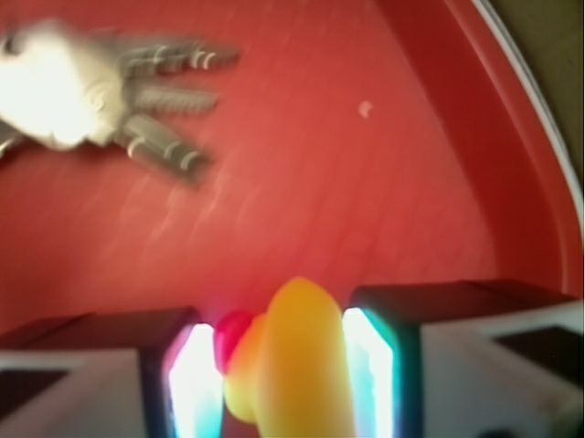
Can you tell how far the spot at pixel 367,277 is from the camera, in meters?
Depth: 0.079 meters.
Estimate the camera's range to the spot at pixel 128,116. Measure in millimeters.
Roughly 69 millimeters from the viewpoint.
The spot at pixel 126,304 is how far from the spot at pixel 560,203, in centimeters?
About 11.3 centimeters.
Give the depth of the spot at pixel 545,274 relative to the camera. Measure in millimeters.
Close to 78 millimeters.
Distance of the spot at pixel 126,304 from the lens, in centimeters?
Somewhere near 6.8 centimeters.
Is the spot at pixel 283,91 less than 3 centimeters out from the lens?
No.
